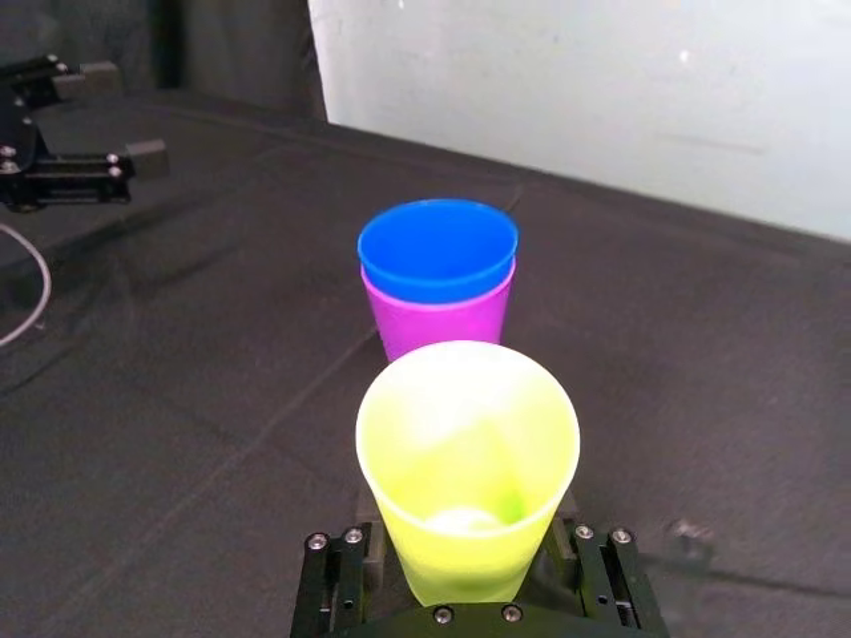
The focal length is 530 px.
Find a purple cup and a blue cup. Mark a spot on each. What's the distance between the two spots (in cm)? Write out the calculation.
Purple cup: at (408, 326), depth ≈ 20.4 cm
Blue cup: at (430, 251), depth ≈ 24.5 cm
Offset across the image ≈ 3.6 cm
Depth offset = 24.5 - 20.4 = 4.1 cm
Distance = sqrt(offset across the image^2 + depth offset^2) = sqrt(3.6^2 + 4.1^2) = 5.5 cm
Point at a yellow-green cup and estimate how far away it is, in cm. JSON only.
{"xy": [468, 431], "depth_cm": 17.4}
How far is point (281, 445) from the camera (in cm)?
25.0
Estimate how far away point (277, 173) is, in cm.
48.8
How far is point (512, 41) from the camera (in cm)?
68.9
